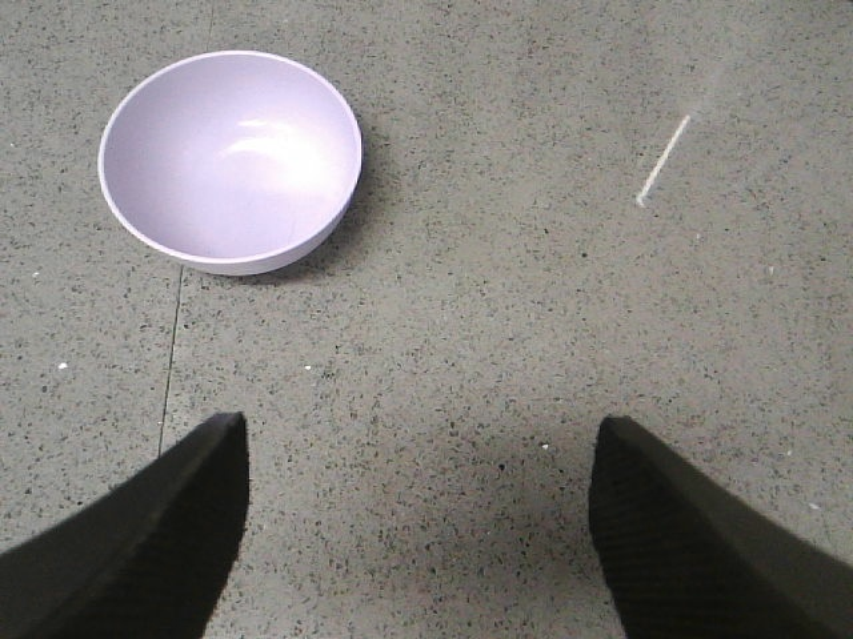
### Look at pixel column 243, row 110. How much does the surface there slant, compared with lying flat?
58 degrees

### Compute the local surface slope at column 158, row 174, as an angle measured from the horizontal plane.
52 degrees

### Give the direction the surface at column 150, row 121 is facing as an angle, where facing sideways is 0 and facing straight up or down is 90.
22 degrees

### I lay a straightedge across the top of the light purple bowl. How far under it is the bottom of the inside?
48 mm

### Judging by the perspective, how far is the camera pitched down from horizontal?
67 degrees

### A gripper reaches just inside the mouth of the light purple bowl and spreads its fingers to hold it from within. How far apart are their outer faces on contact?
126 mm

